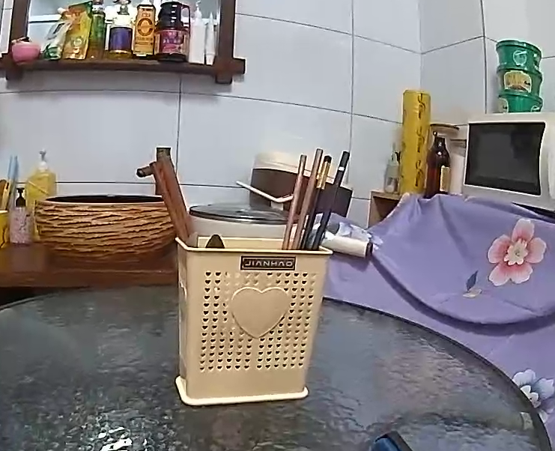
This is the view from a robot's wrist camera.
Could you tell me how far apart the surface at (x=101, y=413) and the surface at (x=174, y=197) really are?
The distance is about 0.22 m.
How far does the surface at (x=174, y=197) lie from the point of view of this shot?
Somewhere near 0.45 m.
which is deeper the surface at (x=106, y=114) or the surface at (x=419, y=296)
The surface at (x=106, y=114) is farther.
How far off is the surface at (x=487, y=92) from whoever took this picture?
Somewhere near 1.33 m.
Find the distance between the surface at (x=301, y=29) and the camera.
Looks like 1.52 m.
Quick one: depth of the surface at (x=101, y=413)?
About 0.38 m from the camera.
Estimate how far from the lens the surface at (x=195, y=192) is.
I'd estimate 1.46 m.
